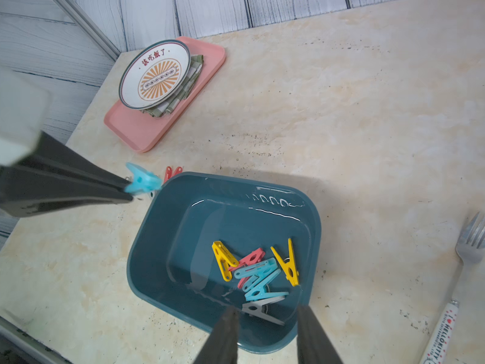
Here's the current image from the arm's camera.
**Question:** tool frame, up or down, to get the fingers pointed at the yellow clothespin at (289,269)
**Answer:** Down

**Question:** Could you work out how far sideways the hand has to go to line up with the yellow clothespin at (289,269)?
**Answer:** 2.5 centimeters to the right

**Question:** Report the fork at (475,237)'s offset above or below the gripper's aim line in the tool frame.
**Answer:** 5.3 centimeters down

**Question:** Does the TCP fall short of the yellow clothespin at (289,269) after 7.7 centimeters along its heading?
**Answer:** Yes

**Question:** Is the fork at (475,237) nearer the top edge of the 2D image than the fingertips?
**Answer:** Yes

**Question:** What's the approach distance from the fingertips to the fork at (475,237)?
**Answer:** Roughly 11.7 centimeters

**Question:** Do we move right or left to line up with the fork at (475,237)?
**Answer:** Right

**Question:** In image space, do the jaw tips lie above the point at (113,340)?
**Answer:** Yes

